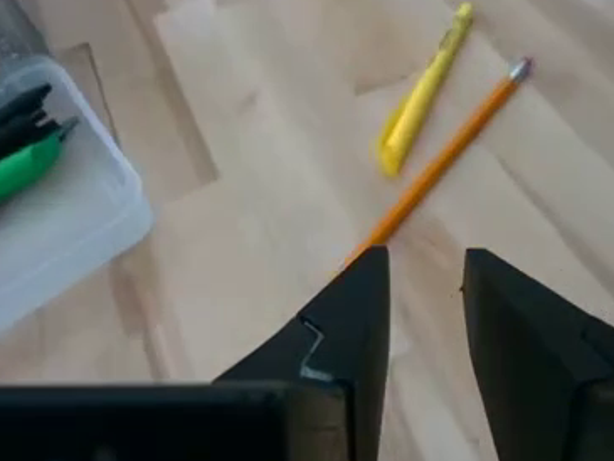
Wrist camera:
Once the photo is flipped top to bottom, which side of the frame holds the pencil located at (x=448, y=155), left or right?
right
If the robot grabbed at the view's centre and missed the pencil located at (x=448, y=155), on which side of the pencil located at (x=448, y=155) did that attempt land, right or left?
left
